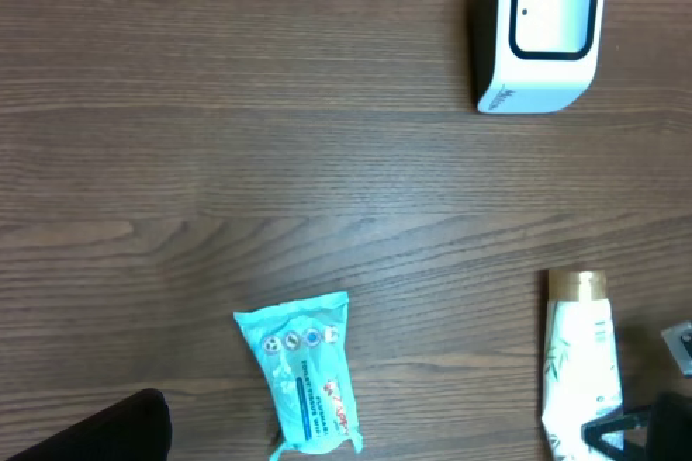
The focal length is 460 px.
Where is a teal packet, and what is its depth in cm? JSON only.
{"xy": [294, 330], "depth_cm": 35.0}
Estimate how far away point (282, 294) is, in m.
0.369
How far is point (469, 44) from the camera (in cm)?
41.2
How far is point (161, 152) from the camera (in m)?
0.354
